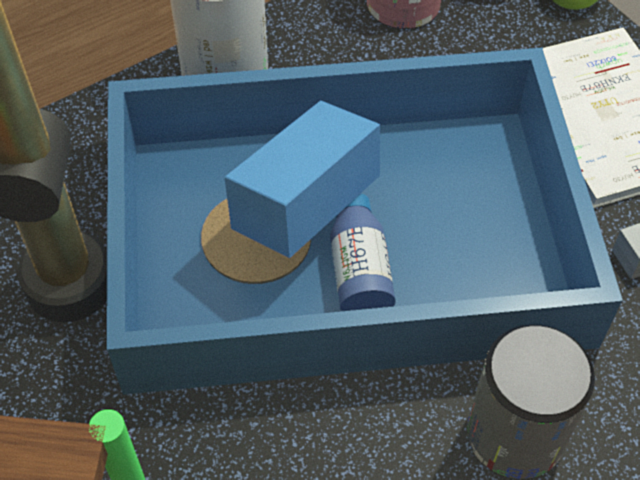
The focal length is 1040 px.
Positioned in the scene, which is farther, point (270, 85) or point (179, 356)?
point (270, 85)

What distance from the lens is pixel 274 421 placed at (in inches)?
31.40

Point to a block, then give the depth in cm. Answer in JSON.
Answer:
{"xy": [303, 178], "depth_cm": 79.8}

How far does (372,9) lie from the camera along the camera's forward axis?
1.032 meters

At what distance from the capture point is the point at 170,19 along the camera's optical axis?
231.1cm

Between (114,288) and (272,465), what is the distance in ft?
0.582

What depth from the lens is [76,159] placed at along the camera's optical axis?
940 mm

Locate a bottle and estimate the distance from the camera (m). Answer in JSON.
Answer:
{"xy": [361, 259], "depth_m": 0.824}

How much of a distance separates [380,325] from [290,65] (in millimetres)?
343

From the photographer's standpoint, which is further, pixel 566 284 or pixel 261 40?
pixel 261 40

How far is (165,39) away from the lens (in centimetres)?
227.7

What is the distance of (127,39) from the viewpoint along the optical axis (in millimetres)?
2276

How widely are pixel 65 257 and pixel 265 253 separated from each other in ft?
0.554

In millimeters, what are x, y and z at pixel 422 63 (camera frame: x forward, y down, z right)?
(905, -154, 89)

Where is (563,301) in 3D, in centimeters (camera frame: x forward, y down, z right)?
(77.1, 4.6, 18.1)

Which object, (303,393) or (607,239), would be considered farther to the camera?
(607,239)

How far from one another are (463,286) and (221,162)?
24.5 centimetres

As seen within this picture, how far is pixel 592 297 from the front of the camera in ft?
2.537

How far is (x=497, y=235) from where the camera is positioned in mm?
891
